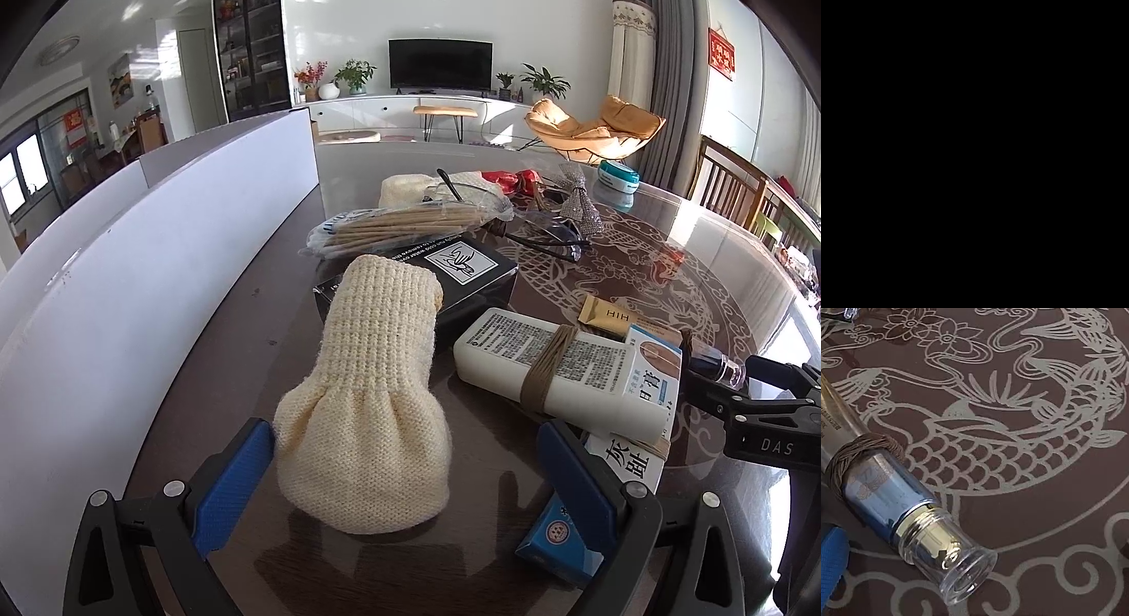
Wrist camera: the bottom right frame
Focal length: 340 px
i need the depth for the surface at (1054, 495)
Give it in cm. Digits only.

12.5

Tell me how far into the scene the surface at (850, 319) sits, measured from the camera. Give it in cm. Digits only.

18.5

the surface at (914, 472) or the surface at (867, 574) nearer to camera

surface at (867, 574)

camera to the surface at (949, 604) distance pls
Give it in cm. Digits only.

10.7

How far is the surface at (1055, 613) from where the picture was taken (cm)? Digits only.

10.4

